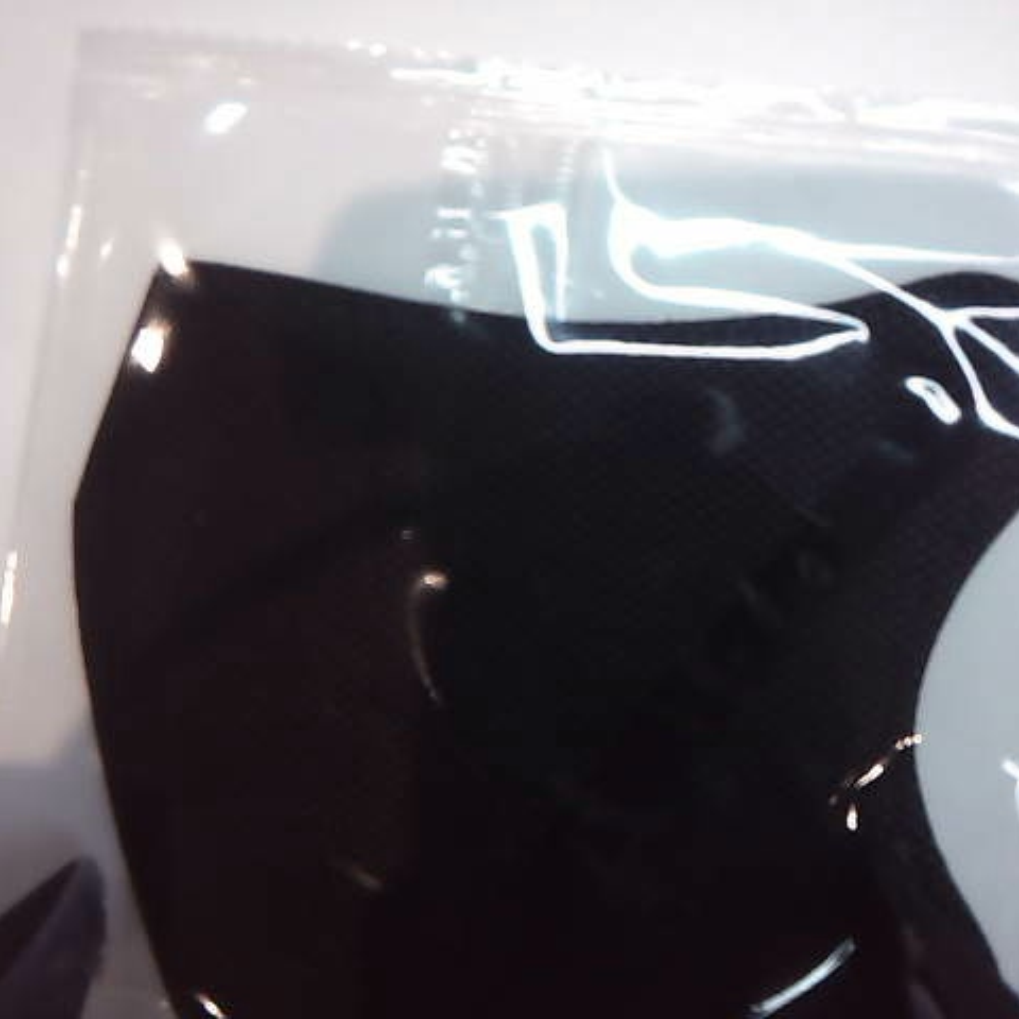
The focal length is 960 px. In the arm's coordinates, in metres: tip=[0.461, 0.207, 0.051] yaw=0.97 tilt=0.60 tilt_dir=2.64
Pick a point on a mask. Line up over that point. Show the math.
Mask: at (516, 703)
Where the gripper would land: (483, 871)
Gap right in the image ≈ 0.003 m
Gap up in the image ≈ 0.017 m
Image right, in the arm's axes = (cos(yaw), sin(yaw)) = (cos(0.97), sin(0.97)) = (0.565, 0.825)
Image up, in the arm's axes = (-sin(yaw), cos(yaw)) = (-0.825, 0.565)
Move = gap right × image right + gap up × image up = 0.003 × (0.565, 0.825) + 0.017 × (-0.825, 0.565) = (-0.012, 0.012) m
Goal = tip + move = (0.461, 0.207) + (-0.012, 0.012) = (0.449, 0.219) m
Length of the move = √((-0.012)² + 0.012²) = 0.017 m
Lined up before moving (within 0.02 m)? 0.017 < 0.02, so yes
